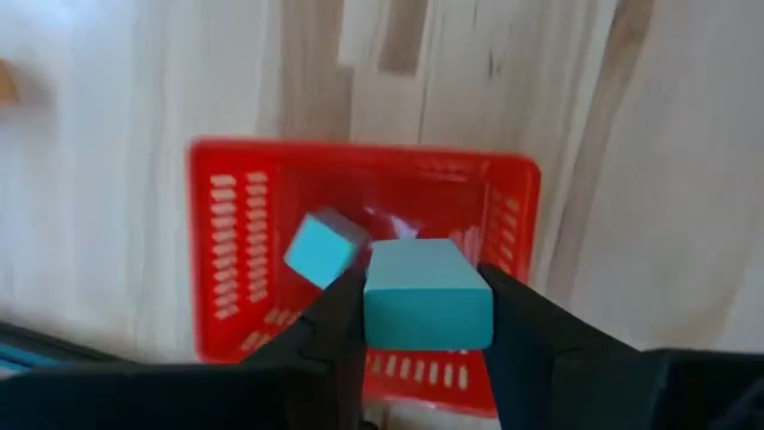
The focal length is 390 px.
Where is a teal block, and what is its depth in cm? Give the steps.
Pixel: (427, 294)
Edges: (364, 294), (492, 294)
Size in pixels = 492 - 364 = 128 px
Actual size ~ 2.8 cm
Distance from the camera = focal length * actual size / size in pixels = 390 * 2.8 / 128 = 8.5 cm
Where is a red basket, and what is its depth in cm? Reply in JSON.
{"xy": [457, 195], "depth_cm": 21.0}
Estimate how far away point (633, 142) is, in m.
0.189
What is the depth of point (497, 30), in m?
0.193
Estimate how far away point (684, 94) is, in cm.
18.1
